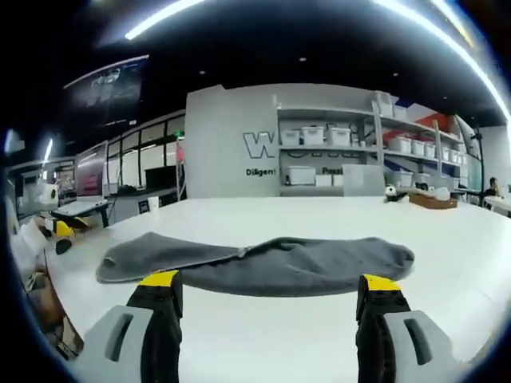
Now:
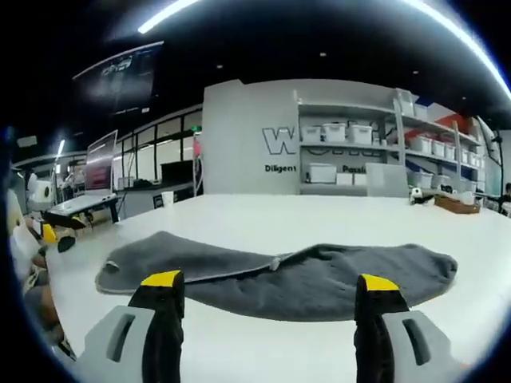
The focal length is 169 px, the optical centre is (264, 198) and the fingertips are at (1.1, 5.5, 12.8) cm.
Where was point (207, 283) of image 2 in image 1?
[188, 269]
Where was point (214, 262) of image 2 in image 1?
[194, 253]
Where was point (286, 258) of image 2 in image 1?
[251, 248]
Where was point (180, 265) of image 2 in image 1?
[168, 256]
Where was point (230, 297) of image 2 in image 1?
[207, 279]
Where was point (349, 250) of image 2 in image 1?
[309, 242]
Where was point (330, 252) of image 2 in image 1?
[291, 244]
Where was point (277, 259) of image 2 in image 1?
[242, 249]
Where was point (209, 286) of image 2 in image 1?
[190, 271]
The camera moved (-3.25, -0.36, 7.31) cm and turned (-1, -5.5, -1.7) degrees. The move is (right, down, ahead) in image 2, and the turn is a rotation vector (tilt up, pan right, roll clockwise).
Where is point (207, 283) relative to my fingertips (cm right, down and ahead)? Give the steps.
Match in image 1: (188, 269)
Lens distortion: significant, but it mostly cancels in the depth
With the camera's turn undone = (188, 269) rotated by (1, 5.5, 1.7) degrees = (205, 261)
Disparity in y = 261 - 283 = -22 px
Pixels from centre = 261 - 198 = 63 px
Depth = (focal length * move down - pixels from centre * move ahead) / disparity = (169 * (-0.36) - 63 * 7.31) / (-22) = (-60.84 - 460.53) / (-22) = -521.37 / (-22) = 23.7 cm
Right of the camera ≈ -9.3 cm
Down from the camera ≈ 13.8 cm
From the fingertips = (right, down, depth) - fingertips = (-9.3, 13.8, 23.7) - (1.1, 5.5, 12.8) = (-10.4, 8.3, 10.9) cm
Would closing now pinch that exact spot? no
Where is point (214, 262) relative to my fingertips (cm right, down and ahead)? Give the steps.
Match in image 1: (194, 253)
Lens distortion: too large to triangulate
Depth ≈ 29.6 cm
Right of the camera ≈ -9.6 cm
Down from the camera ≈ 12.1 cm
From the fingertips = (right, down, depth) - fingertips = (-9.6, 12.1, 29.6) - (1.1, 5.5, 12.8) = (-10.7, 6.6, 16.8) cm
Would closing now pinch that exact spot? no
